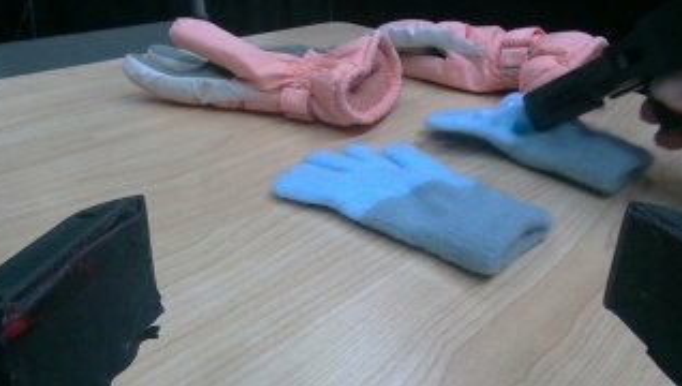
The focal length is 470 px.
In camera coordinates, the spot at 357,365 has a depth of 6 inches.
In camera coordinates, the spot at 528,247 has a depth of 8 inches.
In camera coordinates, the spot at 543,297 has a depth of 7 inches.
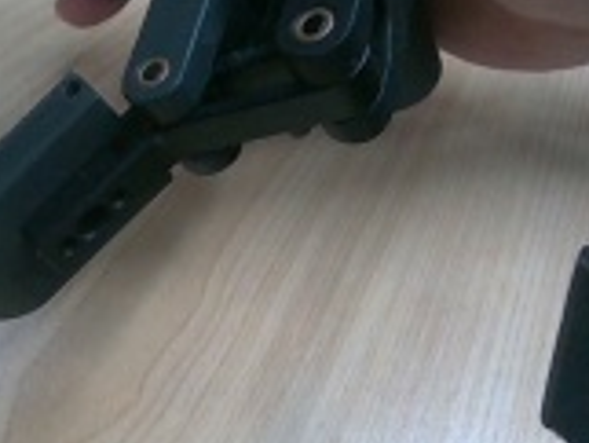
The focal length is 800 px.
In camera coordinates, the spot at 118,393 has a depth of 6 inches.
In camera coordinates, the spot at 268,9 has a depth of 5 inches.
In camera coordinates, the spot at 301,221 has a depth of 8 inches.
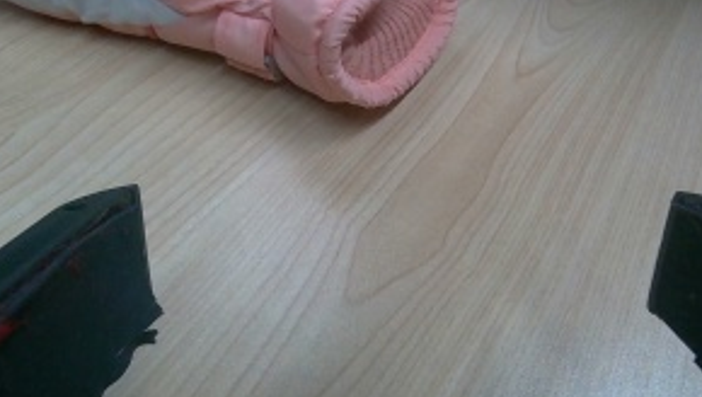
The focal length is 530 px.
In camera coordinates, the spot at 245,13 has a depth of 7 inches.
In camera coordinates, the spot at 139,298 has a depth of 3 inches.
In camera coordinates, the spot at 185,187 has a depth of 6 inches.
